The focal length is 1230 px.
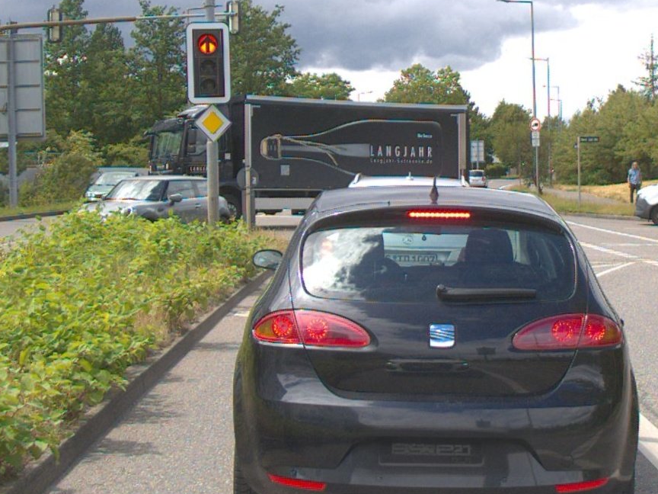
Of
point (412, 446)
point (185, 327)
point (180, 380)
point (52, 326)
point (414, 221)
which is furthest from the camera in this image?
point (185, 327)

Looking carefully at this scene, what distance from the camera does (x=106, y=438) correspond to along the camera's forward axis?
721 cm

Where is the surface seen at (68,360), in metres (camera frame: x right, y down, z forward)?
(-1.46, 0.60, 7.04)

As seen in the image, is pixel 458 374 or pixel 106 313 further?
pixel 106 313

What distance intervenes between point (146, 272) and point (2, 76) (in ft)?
101

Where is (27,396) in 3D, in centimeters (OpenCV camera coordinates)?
(-140, 66, 584)

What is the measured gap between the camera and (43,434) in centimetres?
584

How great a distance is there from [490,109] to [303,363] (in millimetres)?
32492

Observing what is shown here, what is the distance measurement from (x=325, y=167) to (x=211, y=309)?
22.0 m

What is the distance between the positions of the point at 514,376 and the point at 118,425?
340 centimetres

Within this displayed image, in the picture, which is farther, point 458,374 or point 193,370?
point 193,370

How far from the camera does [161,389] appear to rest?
874cm

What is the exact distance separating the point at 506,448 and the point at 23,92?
39894 mm

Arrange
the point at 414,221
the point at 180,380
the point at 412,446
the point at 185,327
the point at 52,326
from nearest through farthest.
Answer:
the point at 412,446 < the point at 414,221 < the point at 52,326 < the point at 180,380 < the point at 185,327

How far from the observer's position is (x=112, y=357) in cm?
763

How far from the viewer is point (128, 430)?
7462 millimetres

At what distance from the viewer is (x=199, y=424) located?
25.4 ft

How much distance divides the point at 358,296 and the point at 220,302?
8.70 meters

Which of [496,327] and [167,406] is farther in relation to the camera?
[167,406]

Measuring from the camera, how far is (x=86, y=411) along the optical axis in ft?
22.6

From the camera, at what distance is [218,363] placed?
10.0 metres

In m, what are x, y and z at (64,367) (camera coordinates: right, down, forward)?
(-1.48, 0.64, 7.04)

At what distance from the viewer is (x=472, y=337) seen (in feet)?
15.6
